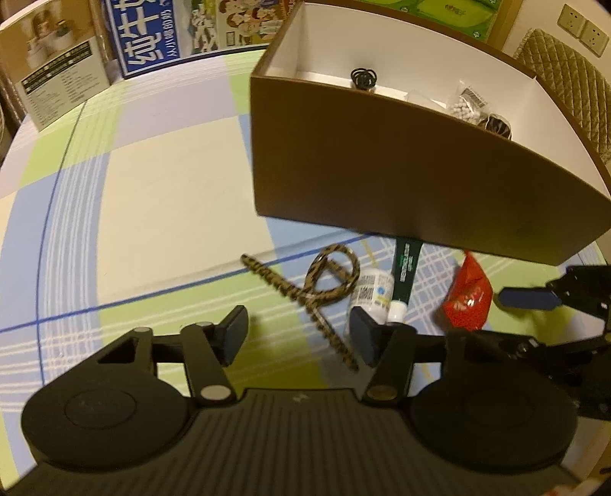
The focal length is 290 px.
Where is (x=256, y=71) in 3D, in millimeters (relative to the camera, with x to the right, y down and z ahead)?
(-22, -86, 123)

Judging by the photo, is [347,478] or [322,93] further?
[322,93]

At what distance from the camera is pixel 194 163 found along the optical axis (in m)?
0.246

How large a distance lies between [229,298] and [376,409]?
0.152m

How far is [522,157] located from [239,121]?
0.262m

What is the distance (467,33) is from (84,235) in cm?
60.1

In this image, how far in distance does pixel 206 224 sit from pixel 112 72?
0.358 m

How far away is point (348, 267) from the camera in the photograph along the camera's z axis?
8.41 inches

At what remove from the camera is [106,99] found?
29.3 cm

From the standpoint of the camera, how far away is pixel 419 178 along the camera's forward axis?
0.161 meters

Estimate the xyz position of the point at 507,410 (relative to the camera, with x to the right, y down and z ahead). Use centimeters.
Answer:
(4.9, 4.0, 4.5)

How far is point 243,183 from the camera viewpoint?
23.9 centimetres

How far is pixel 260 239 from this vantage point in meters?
0.216

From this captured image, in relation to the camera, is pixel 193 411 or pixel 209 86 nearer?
pixel 193 411

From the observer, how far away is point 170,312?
7.18 inches

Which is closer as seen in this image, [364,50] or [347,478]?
[347,478]

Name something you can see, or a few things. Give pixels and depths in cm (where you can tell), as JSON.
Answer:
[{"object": "checked tablecloth", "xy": [160, 191], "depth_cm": 22.8}, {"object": "black hair tie", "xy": [365, 76]}, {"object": "leopard-print hair clip", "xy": [325, 290], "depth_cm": 20.3}, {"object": "white bottle", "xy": [370, 296], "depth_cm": 17.8}, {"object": "dark green lip-gel tube", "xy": [407, 267], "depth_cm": 20.7}, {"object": "brown cardboard box", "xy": [401, 168], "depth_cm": 15.7}]

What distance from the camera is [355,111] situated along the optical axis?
0.128 m
